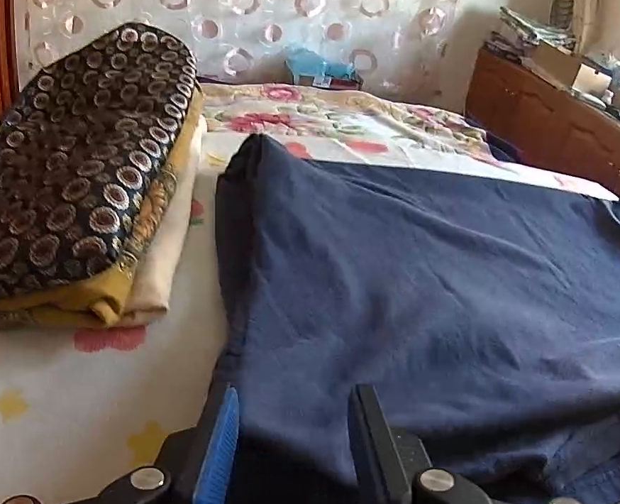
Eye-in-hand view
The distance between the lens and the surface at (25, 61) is sixty-four inches.
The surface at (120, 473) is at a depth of six inches.
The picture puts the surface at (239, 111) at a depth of forty-seven inches.
